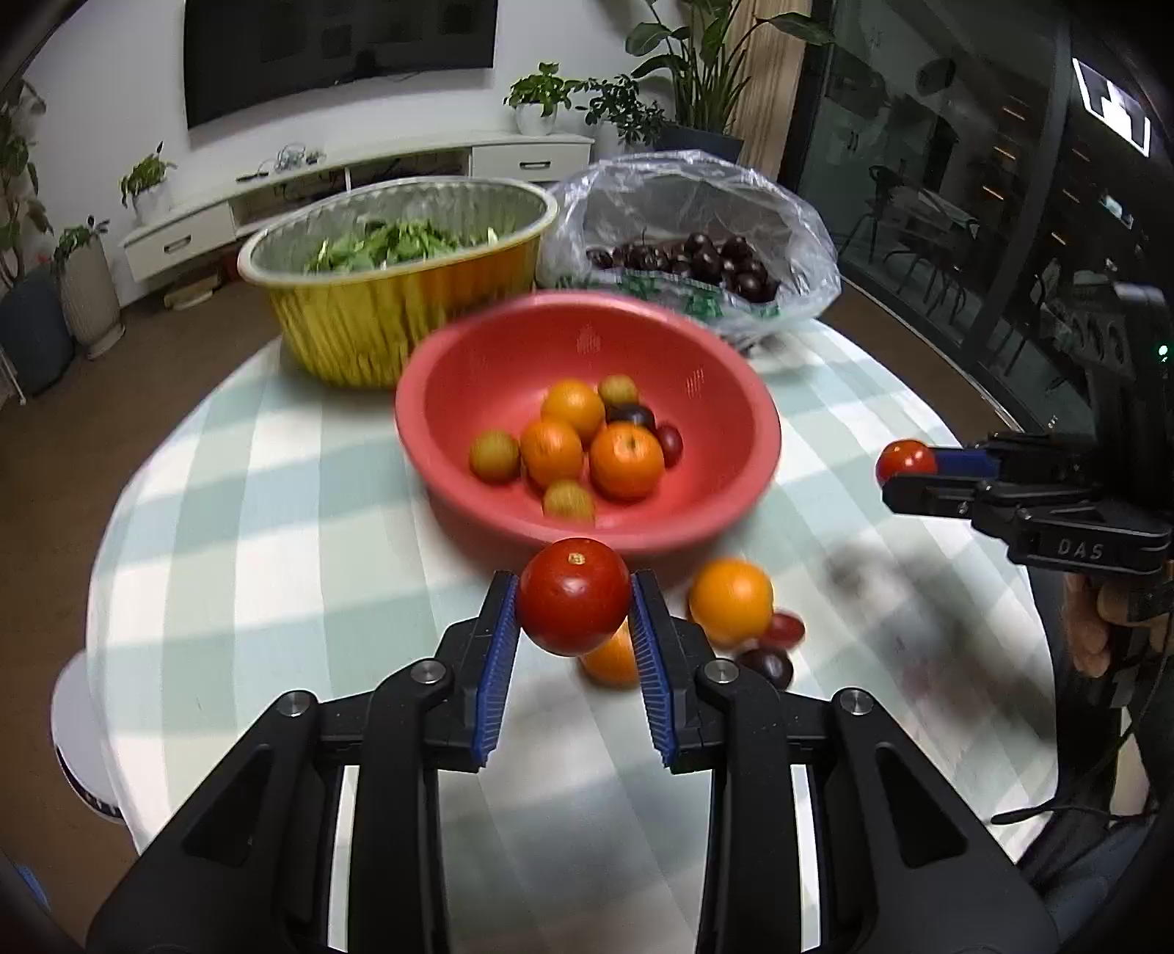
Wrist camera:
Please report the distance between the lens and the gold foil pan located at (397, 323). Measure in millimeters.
Depth: 249 mm.

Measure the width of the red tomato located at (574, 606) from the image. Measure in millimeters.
Just about 30 mm.

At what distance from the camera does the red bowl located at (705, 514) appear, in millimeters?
I'd estimate 173 mm.

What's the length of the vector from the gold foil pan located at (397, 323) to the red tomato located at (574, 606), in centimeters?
The distance is about 22 cm.

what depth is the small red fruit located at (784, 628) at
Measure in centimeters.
19 cm from the camera.

